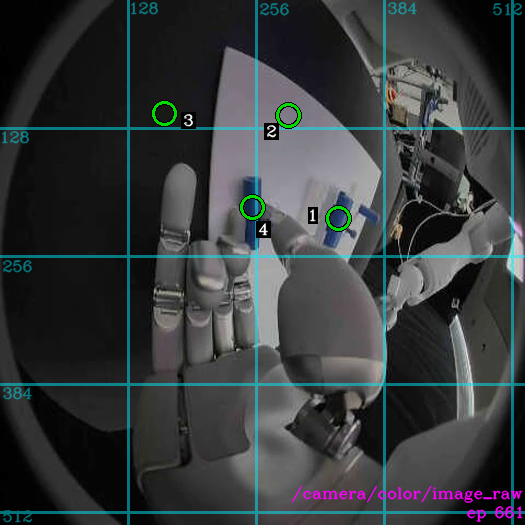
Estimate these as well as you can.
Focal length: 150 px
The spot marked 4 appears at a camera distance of 11.3 cm.
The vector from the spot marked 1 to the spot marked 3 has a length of 19.5 cm.
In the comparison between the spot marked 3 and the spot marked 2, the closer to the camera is the spot marked 3.
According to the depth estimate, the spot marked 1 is 16.9 cm from the camera.
